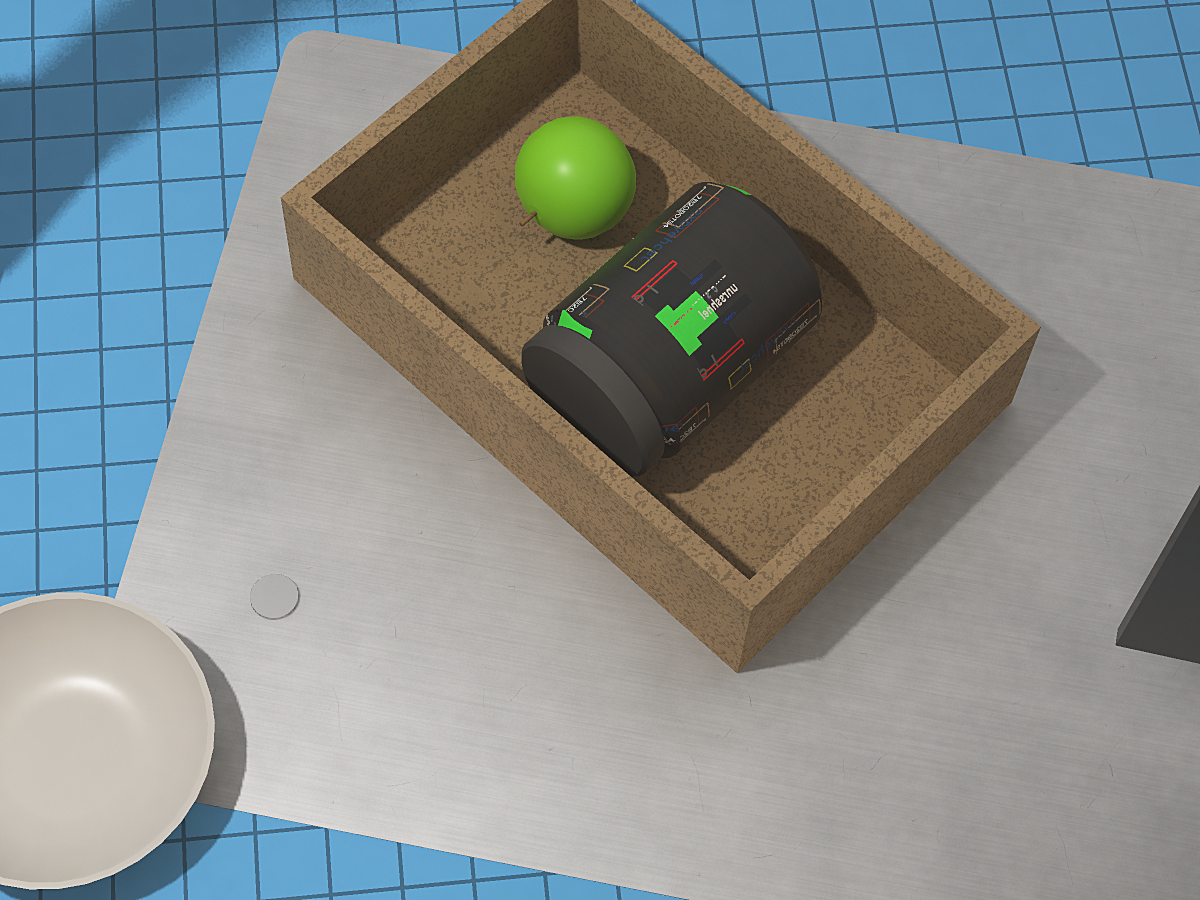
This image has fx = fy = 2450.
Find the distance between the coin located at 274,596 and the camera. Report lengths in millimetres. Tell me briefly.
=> Maybe 1142 millimetres.
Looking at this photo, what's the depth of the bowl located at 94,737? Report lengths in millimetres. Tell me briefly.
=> Roughly 1106 millimetres from the viewpoint.
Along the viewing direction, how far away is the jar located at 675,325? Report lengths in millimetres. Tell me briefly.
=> 1113 millimetres or so.
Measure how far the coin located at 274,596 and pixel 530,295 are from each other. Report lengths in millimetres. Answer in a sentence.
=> They're about 201 millimetres apart.
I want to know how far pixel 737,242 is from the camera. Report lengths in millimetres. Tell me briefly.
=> 1131 millimetres, roughly.
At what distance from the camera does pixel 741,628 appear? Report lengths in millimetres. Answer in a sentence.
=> The camera is 1090 millimetres from pixel 741,628.
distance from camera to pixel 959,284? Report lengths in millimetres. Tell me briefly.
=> About 1144 millimetres from the camera.
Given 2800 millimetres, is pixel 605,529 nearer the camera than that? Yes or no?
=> yes
